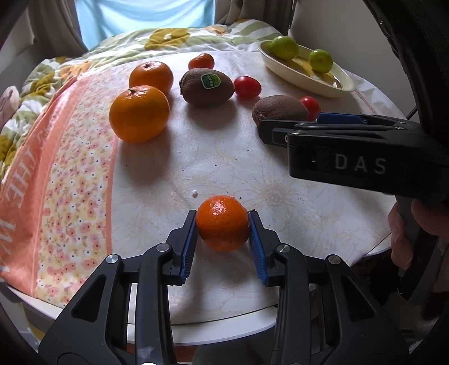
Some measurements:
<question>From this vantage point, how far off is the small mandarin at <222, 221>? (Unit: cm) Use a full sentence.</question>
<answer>The small mandarin at <222, 221> lies at roughly 9.3 cm from the camera.</answer>
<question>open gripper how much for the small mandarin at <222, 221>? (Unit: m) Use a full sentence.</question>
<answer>The width of the small mandarin at <222, 221> is 0.031 m.</answer>
